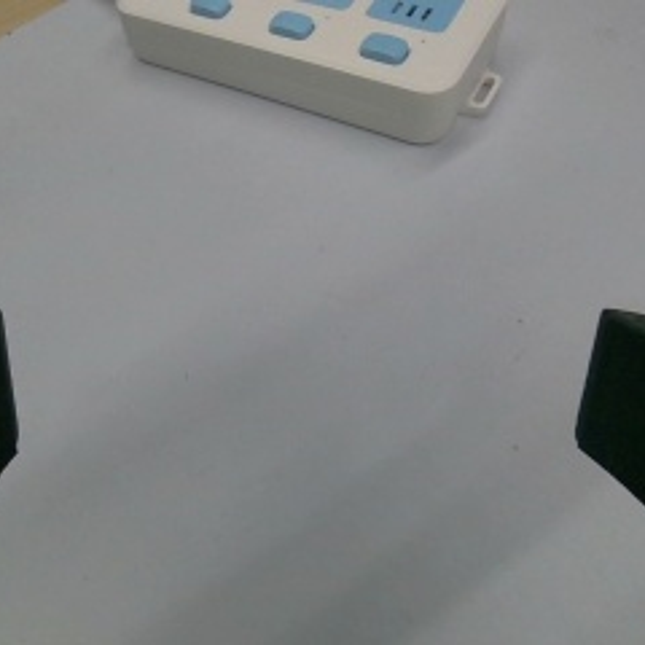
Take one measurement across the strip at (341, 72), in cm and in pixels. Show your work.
True span ≈ 14.6 cm
Opposite edges: (176, 72), (495, 72)
Span in the image = 495 - 176 = 319 px
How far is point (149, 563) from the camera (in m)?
0.183
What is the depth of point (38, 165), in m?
0.272
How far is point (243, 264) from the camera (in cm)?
22.8
